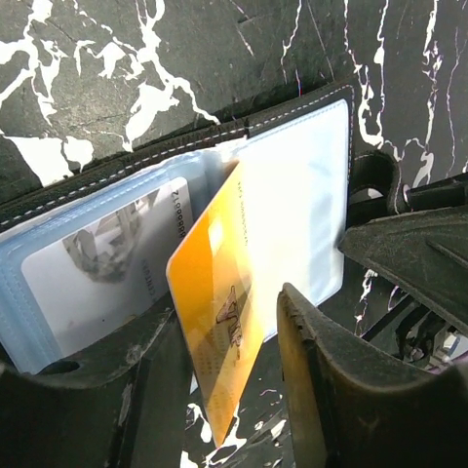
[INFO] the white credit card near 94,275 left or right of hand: left
